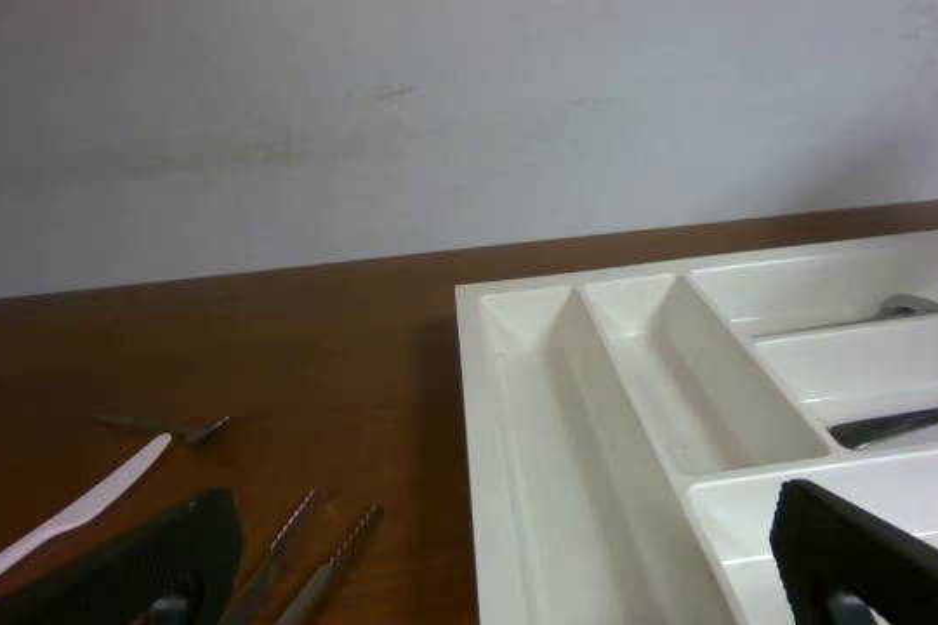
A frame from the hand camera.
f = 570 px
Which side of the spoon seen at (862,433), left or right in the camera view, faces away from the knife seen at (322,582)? right
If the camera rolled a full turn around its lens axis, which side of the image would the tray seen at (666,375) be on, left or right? right
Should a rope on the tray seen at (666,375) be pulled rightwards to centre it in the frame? no
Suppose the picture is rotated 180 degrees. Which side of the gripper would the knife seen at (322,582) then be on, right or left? right
